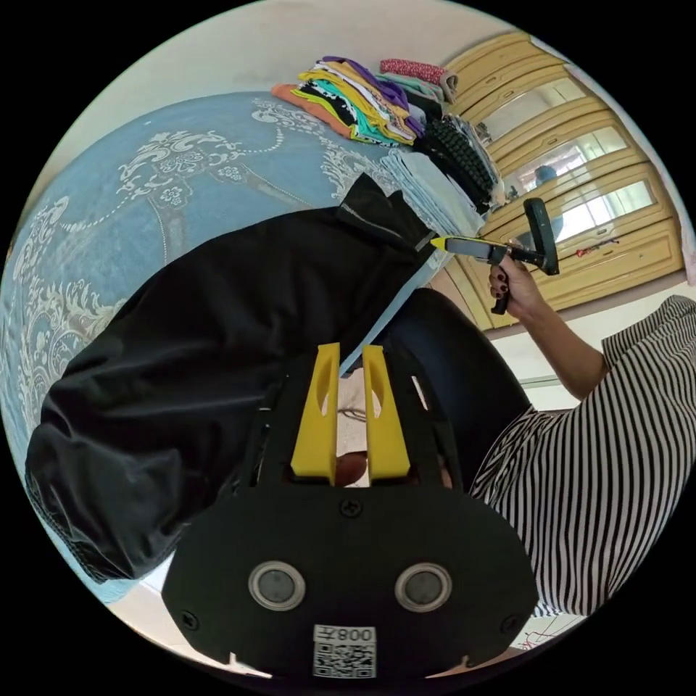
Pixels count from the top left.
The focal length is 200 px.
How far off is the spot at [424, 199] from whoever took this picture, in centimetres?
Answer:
47.9 cm.
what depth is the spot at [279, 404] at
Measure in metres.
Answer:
0.083 m.
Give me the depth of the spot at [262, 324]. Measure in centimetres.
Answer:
23.3 cm.
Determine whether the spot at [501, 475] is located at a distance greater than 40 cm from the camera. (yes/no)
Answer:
No.
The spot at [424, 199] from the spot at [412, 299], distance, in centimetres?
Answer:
36.5 cm.
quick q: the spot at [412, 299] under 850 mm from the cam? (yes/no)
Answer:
Yes.
